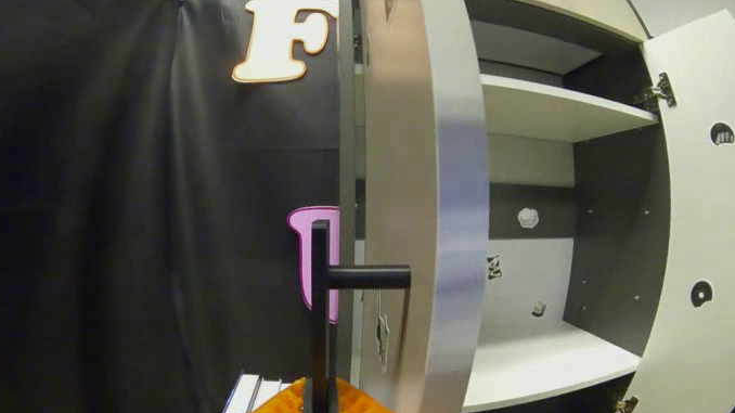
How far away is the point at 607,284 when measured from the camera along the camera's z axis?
1.231ft

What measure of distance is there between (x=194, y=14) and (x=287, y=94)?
37.3 cm

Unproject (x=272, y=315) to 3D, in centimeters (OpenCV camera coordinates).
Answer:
(-19.6, 26.1, 67.4)

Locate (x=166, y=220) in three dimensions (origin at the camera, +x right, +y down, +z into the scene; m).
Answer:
(-0.428, 0.029, 0.651)

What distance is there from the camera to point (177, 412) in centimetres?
62.7

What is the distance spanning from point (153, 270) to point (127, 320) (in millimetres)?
139

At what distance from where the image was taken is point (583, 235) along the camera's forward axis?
1.438ft

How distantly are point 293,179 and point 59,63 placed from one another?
0.571 metres

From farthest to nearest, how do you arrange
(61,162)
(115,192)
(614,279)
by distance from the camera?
(115,192)
(61,162)
(614,279)

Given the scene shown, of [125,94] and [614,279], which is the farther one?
[125,94]

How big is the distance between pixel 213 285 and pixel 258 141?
14.14 inches

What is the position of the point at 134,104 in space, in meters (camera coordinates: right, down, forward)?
(-0.492, -0.266, 0.601)

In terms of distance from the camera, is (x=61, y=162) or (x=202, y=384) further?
(x=202, y=384)

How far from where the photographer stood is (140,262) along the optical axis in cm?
59.5

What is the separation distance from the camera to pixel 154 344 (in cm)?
61.5

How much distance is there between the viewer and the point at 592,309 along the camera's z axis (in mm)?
398

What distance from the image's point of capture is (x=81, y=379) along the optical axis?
41.9 centimetres

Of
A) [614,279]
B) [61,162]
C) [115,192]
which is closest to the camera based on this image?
[614,279]

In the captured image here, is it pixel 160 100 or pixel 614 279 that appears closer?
pixel 614 279

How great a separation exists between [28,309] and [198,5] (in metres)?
0.848

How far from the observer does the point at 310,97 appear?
2.203ft

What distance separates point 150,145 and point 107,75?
0.220 meters

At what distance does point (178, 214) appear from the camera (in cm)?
64.7
